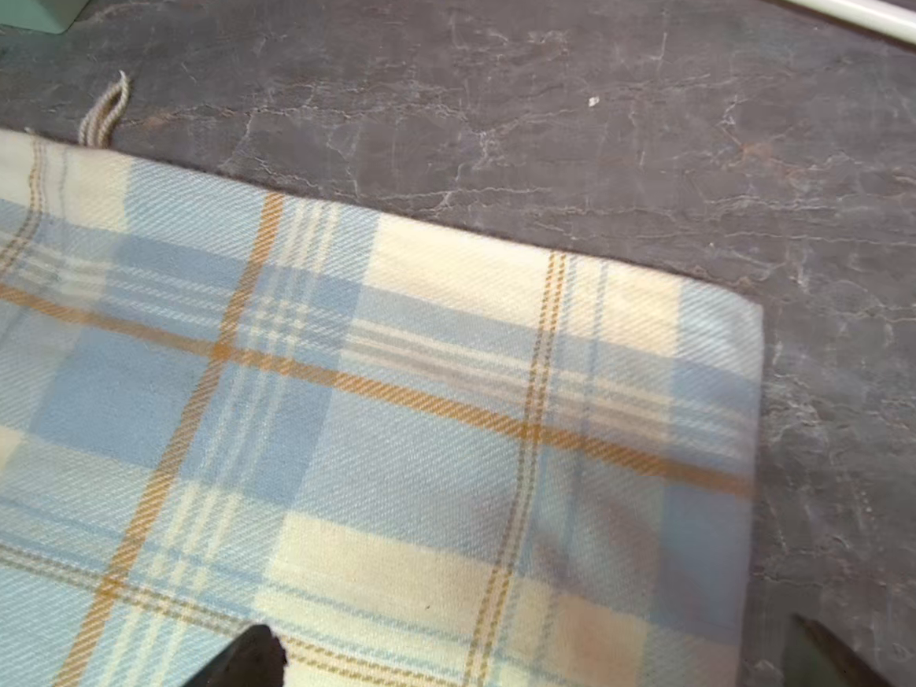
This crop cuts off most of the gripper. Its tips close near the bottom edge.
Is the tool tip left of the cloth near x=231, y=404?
No.

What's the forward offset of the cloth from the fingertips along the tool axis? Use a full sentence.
The forward offset of the cloth from the gripper's fingertips along the gripper's axis is 5.8 inches.

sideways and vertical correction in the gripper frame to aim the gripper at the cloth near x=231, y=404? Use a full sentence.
To line the gripper up with the cloth near x=231, y=404 in its own frame, it should move 5.4 inches to the left and 1.6 inches down.

